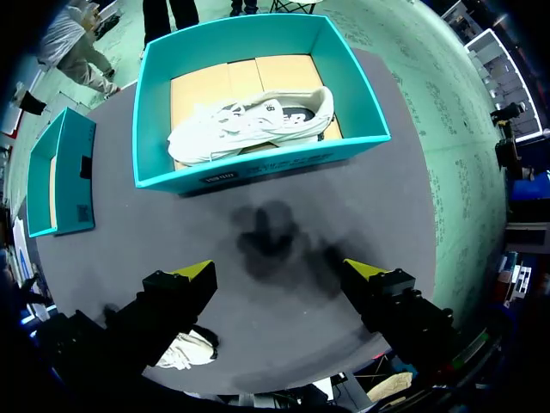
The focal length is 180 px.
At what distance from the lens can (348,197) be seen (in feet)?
1.184

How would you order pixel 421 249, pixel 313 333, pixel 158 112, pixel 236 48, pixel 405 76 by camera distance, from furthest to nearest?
pixel 405 76, pixel 421 249, pixel 313 333, pixel 236 48, pixel 158 112

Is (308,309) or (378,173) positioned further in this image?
(378,173)

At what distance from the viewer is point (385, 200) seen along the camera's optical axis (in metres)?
0.373

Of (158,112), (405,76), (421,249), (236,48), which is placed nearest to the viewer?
(158,112)

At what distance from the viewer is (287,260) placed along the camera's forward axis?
341mm

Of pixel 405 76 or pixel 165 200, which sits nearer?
pixel 165 200

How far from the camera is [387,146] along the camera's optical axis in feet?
1.247

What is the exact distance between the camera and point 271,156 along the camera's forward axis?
0.681 feet

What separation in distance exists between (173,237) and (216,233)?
0.316 ft

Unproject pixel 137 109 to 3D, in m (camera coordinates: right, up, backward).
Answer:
(-0.208, 0.130, -0.183)

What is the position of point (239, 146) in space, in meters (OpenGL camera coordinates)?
(-0.058, 0.076, -0.256)

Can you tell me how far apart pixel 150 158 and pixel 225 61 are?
0.936ft

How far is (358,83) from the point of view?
0.244 meters

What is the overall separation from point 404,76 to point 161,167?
7.803 feet

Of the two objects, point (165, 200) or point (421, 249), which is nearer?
point (165, 200)

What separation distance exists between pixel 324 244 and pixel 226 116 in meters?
0.295

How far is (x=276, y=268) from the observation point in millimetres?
338

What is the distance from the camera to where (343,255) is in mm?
355

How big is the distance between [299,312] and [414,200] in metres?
0.402

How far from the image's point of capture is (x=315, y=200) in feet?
1.155

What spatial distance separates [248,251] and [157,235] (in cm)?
19.7

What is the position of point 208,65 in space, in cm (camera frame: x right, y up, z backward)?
(-16.5, 30.9, -31.9)
